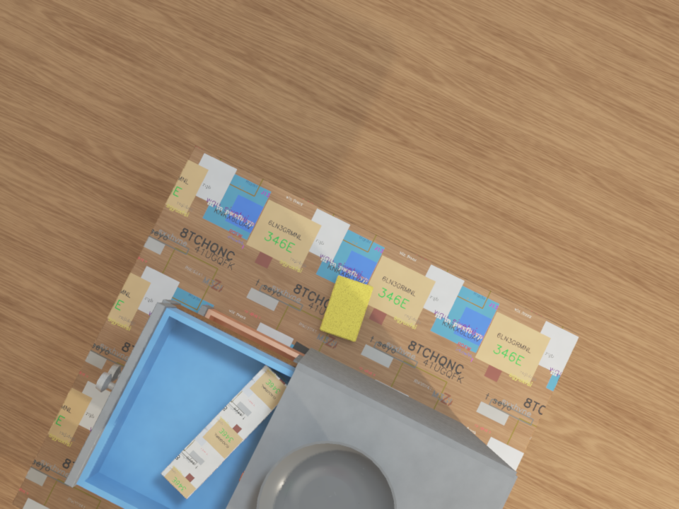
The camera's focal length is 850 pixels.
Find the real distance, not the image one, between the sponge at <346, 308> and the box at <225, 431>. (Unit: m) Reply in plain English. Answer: The distance separating the sponge at <346, 308> and the box at <225, 431> is roughly 0.5m.
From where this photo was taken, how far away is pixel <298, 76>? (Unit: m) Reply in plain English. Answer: From the lens, pixel <298, 76> is about 2.3m away.
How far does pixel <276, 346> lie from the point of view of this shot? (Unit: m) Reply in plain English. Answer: In camera coordinates, pixel <276, 346> has a depth of 1.5m.
